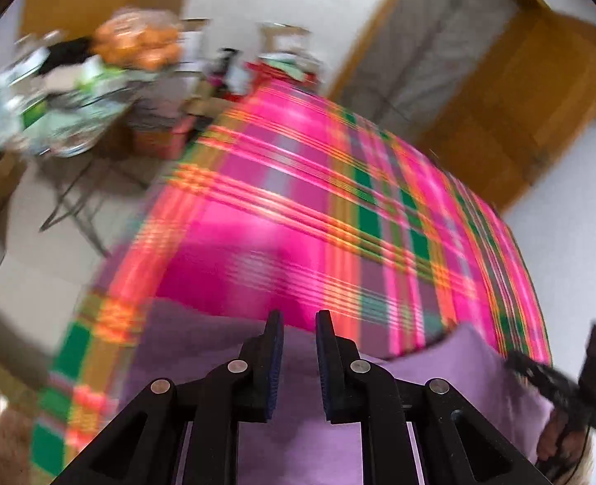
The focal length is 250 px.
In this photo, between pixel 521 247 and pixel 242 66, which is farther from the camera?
pixel 242 66

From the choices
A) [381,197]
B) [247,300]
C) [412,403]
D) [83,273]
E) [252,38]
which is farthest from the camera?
[252,38]

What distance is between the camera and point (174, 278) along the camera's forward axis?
153 mm

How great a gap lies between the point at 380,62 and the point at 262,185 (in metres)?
1.646

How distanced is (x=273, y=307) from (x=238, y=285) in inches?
1.10

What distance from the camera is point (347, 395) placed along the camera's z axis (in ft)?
0.221

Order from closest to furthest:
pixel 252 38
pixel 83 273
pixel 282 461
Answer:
pixel 282 461
pixel 83 273
pixel 252 38

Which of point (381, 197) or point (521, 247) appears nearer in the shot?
point (381, 197)

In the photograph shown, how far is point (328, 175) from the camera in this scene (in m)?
0.286

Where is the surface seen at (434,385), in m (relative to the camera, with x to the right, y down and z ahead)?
(0.043, 0.045, 0.063)

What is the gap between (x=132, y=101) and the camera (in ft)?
1.444

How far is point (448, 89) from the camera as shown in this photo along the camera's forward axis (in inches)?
53.21

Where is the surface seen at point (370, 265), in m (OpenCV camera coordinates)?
(0.067, 0.021, 0.229)

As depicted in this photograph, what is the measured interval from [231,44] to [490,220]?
4.629 feet

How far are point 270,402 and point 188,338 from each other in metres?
0.077

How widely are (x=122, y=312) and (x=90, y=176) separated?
1.208 m

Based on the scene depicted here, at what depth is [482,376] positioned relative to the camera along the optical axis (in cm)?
17.7

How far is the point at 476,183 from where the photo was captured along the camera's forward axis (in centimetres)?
104.8

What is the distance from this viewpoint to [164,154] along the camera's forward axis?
3.566 feet

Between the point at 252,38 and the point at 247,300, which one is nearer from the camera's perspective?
the point at 247,300

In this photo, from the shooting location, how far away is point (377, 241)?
0.831ft

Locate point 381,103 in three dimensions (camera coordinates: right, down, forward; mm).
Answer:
(583, -992, 1545)

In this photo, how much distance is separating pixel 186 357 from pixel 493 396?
287mm
